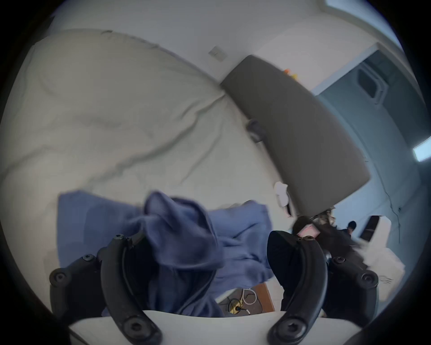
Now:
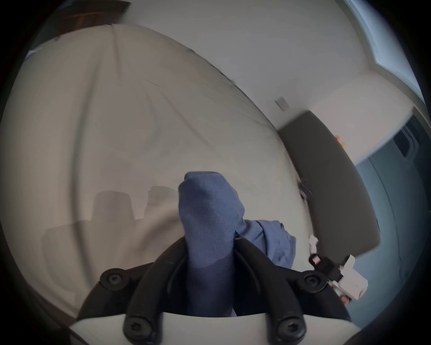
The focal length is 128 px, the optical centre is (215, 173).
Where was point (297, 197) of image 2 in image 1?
[242, 138]
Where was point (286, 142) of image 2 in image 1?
[230, 91]
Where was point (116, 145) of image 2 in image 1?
out of view
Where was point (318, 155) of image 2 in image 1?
[267, 93]
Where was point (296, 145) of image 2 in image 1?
[241, 90]
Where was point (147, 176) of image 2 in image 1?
out of view
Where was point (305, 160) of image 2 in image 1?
[253, 103]
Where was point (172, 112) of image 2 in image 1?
out of view
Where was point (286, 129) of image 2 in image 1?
[228, 78]
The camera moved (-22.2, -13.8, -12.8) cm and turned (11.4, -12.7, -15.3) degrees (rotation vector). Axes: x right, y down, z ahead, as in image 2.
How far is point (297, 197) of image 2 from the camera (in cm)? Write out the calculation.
Match in image 1: (242, 138)
Lens distortion: too large to triangulate
Depth by eye ≈ 64.5 cm
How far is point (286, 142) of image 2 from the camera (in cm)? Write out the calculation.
Match in image 1: (230, 91)
Lens distortion: too large to triangulate
Depth by eye ≈ 125.1 cm
